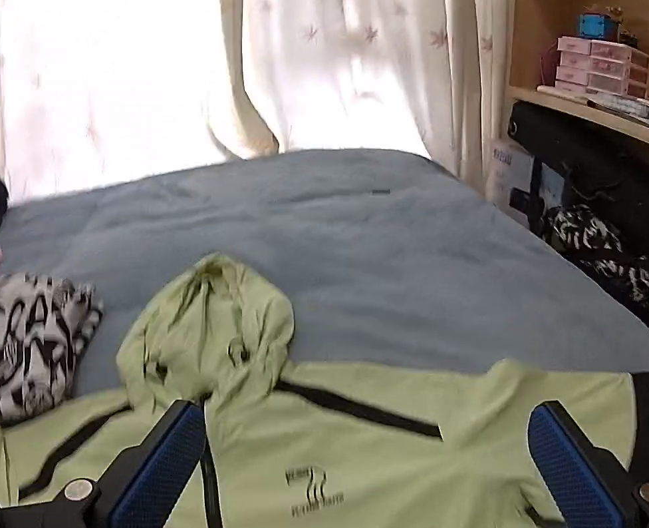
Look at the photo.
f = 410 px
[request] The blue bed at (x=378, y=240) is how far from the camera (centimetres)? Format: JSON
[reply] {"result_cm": 76.6}
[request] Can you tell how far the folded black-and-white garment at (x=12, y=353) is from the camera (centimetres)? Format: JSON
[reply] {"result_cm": 45.6}
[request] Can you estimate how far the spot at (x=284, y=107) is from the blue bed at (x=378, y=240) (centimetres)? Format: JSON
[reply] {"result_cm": 68.9}
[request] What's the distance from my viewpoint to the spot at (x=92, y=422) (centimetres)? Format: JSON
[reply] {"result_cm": 41.1}
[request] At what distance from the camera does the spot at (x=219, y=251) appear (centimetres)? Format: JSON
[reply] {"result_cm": 74.3}
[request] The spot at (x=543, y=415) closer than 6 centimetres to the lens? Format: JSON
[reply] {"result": false}
